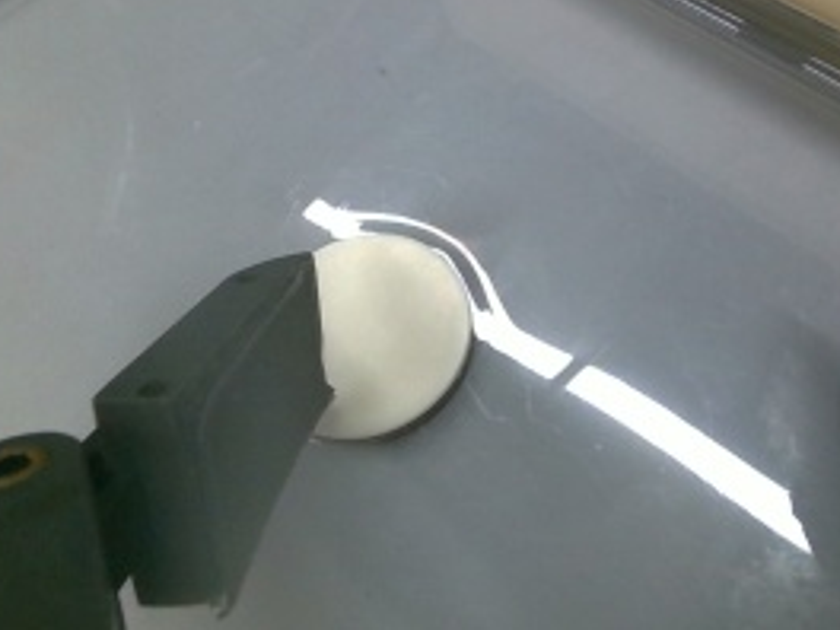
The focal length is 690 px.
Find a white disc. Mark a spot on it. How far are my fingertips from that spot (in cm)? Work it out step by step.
Where the fingertips would meet: pixel (579, 287), depth ≈ 11.2 cm
White disc: pixel (392, 335), depth ≈ 11.1 cm
Forward = object depth − fingertip depth = 11.1 − 11.2 = -0.1 cm
Right of the fingertips ≈ -3.0 cm
Down from the fingertips ≈ 0.8 cm
Straight-line distance = √(forward² + right² + down²) = √((-0.1)² + (-3.0)² + 0.8²) = 3.1 cm
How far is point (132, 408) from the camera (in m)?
0.054
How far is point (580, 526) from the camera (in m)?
0.099
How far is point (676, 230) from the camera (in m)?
0.121
